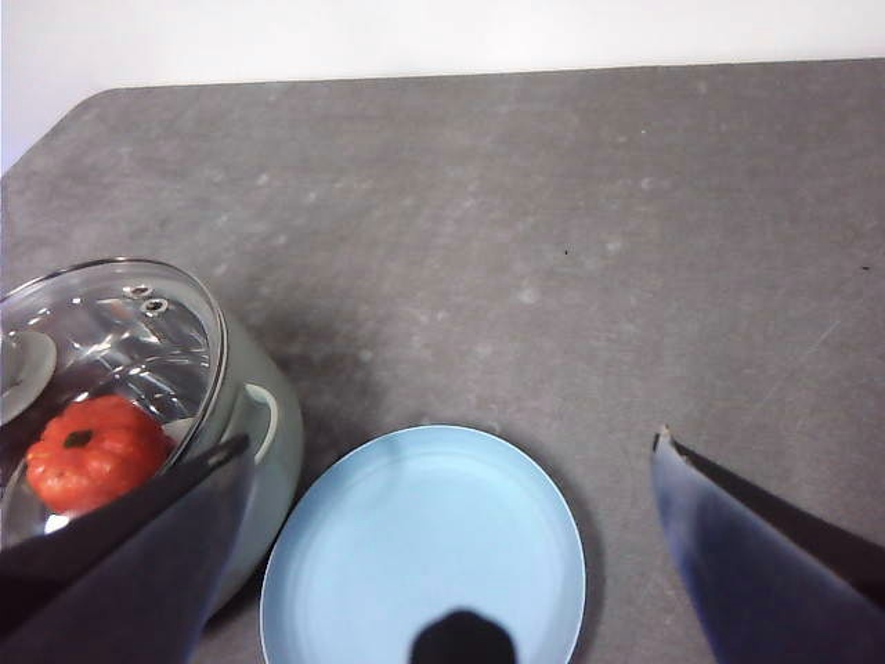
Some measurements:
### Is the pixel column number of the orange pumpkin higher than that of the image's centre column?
No

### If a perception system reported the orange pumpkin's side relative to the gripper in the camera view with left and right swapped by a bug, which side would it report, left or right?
Right

